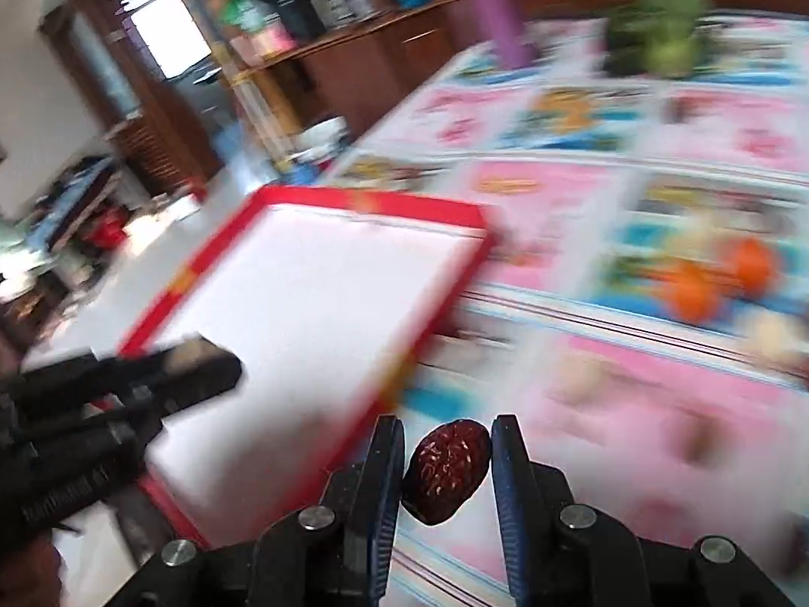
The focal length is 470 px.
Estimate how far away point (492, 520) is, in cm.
17.9
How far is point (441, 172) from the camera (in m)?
0.391
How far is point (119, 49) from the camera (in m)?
2.433
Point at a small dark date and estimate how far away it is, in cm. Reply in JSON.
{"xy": [449, 463], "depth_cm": 11.7}
